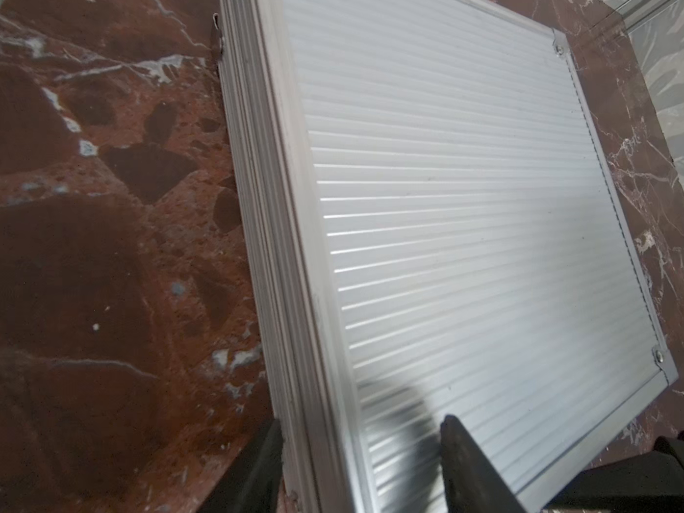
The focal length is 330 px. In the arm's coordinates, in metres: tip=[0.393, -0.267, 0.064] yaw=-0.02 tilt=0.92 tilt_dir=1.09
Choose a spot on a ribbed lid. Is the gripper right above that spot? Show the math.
Ribbed lid: pixel (518, 378)
Going straight down, the gripper lands at: (358, 434)
Error right in the picture ≈ 0.061 m
Error up in the picture ≈ 0.014 m
Picture right, in the arm's axes = (cos(yaw), sin(yaw)) = (cos(-0.02), sin(-0.02)) = (1.000, -0.020)
Picture up, in the arm's axes = (-sin(yaw), cos(yaw)) = (0.020, 1.000)
Move = error right × picture right + error up × picture up = 0.061 × (1.000, -0.020) + 0.014 × (0.020, 1.000) = (0.061, 0.013) m
Goal = tip + move = (0.393, -0.267) + (0.061, 0.013) = (0.454, -0.254) m
Distance to move = √(0.061² + 0.013²) = 0.062 m
Lined up (within 0.02 m)? 0.062 ≥ 0.02, so no
